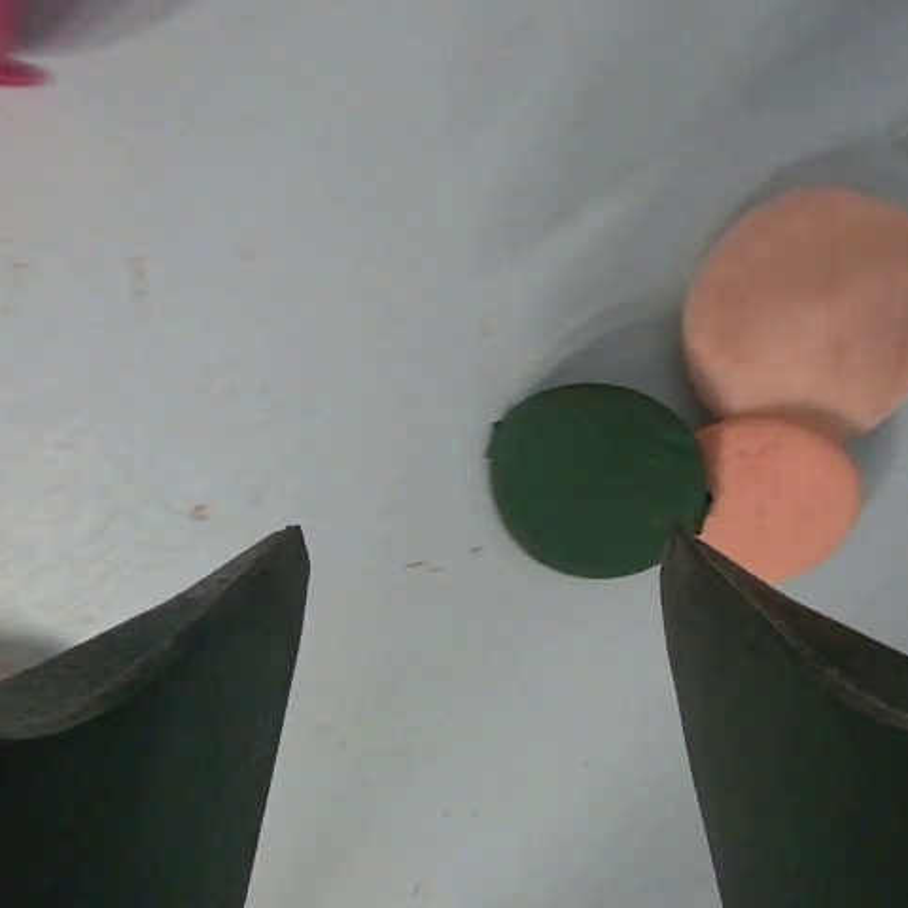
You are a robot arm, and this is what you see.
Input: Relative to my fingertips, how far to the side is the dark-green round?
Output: Right by 26 mm.
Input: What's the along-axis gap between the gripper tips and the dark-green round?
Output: About 36 mm.
